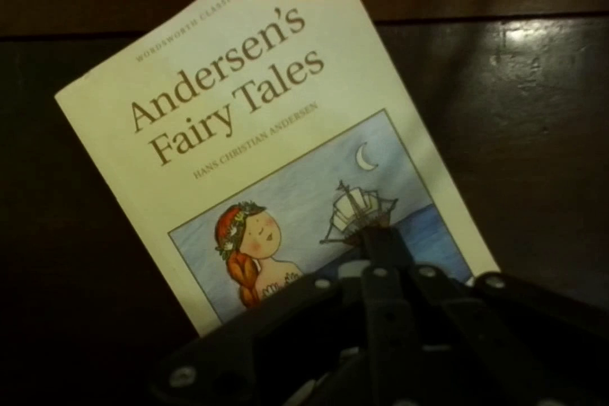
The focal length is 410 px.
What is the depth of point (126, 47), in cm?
18.3
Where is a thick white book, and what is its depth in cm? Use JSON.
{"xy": [247, 123], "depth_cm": 18.2}
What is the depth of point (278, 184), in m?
0.184
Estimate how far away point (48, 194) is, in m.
0.195
